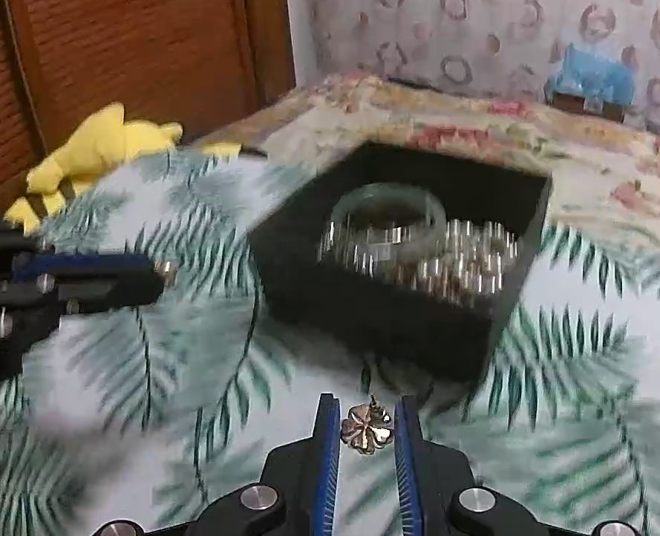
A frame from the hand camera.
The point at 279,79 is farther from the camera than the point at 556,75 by 1.9 ft.
